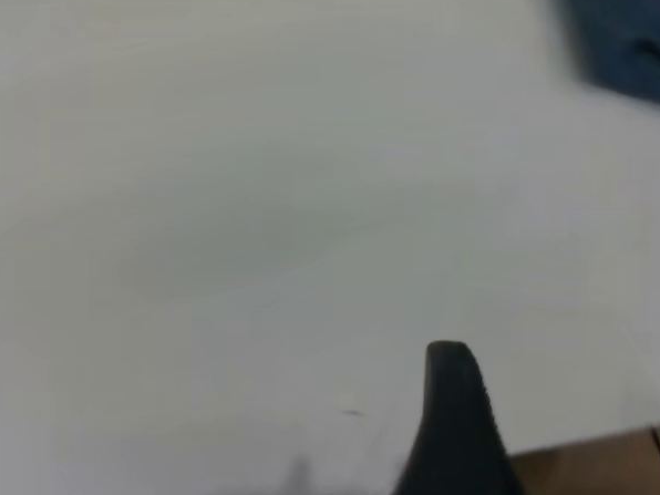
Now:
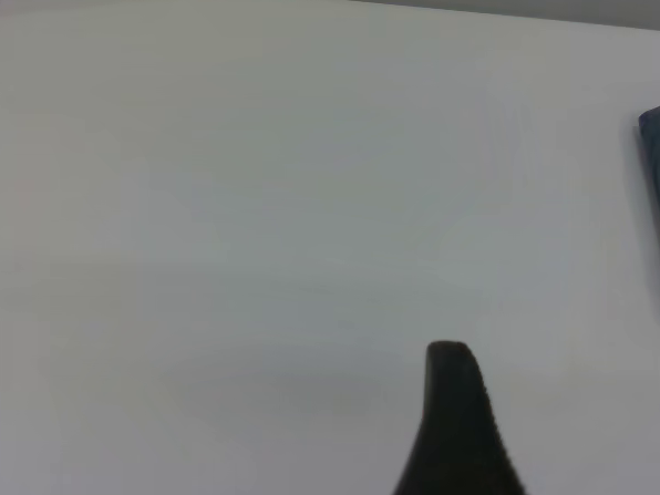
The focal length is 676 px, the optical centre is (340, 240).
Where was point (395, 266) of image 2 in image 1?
[258, 108]
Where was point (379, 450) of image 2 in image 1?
[285, 322]
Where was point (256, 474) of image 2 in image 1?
[160, 385]
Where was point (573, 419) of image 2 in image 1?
[479, 232]
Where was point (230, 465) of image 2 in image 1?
[129, 384]
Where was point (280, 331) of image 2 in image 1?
[144, 221]
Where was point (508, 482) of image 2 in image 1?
on the gripper
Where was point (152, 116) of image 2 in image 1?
out of view
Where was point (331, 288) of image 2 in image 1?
[190, 154]
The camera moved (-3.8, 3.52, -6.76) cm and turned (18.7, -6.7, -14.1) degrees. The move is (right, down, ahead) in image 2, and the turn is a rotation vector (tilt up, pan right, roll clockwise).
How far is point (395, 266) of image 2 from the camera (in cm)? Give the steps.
Same point in image 1: (258, 108)
Lens distortion: small
Corrected for the turn = (258, 108) rotated by (-18.7, 6.7, 14.1) degrees = (345, 323)
Disparity in y = 323 - 266 = 57 px
Pixels from centre = 323 - 240 = 83 px
Depth = (focal length * move down - pixels from centre * move ahead) / disparity = (676 * 3.52 - 83 * (-6.76)) / 57 = (2379.52 - (-561.08)) / 57 = 2940.6 / 57 = 51.6 cm
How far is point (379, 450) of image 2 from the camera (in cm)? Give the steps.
Same point in image 1: (285, 322)
Lens distortion: small
Corrected for the turn = (285, 322) rotated by (-18.7, 6.7, 14.1) degrees = (314, 553)
Disparity in y = 553 - 450 = 103 px
Pixels from centre = 553 - 240 = 313 px
Depth = (focal length * move down - pixels from centre * move ahead) / disparity = (676 * 3.52 - 313 * (-6.76)) / 103 = (2379.52 - (-2115.88)) / 103 = 4495.4 / 103 = 43.6 cm
